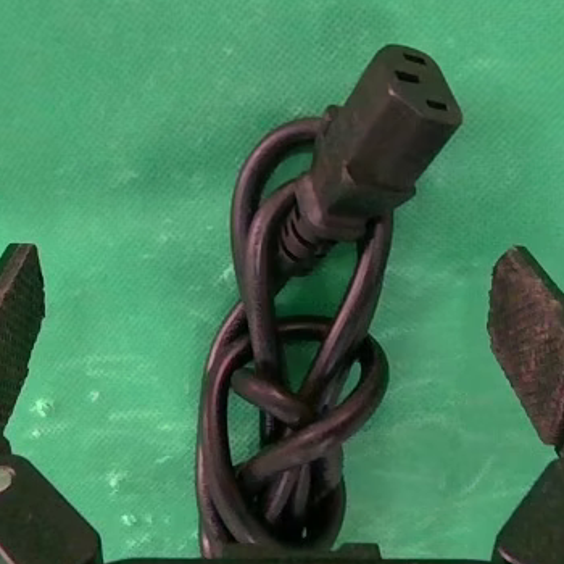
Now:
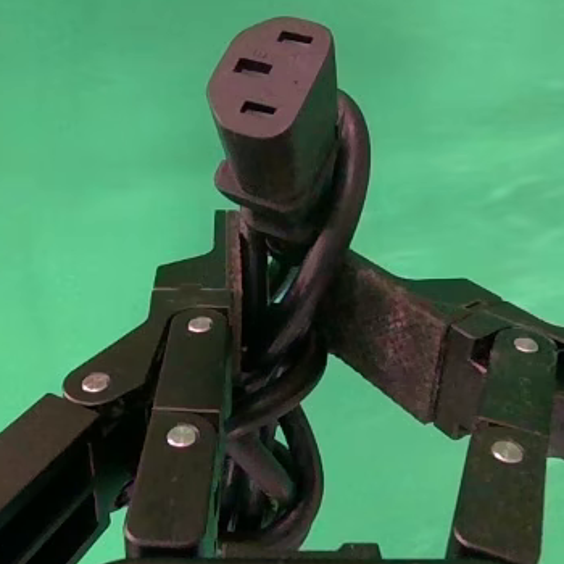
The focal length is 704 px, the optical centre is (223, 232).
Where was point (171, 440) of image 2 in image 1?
on the gripper
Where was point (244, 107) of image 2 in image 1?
moved
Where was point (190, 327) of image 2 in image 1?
on the gripper
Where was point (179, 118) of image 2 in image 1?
out of view
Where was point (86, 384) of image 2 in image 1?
on the gripper
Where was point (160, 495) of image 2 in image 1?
on the gripper
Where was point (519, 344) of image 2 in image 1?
on the gripper
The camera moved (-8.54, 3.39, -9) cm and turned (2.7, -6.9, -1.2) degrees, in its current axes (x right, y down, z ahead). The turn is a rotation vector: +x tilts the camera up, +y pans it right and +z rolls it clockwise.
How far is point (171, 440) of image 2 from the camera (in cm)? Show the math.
Match in image 1: it moves with the camera, so can't triangulate
Depth ≈ 9.6 cm
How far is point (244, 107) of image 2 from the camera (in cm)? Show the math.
Match in image 1: it moved, so can't triangulate
Depth ≈ 12.5 cm
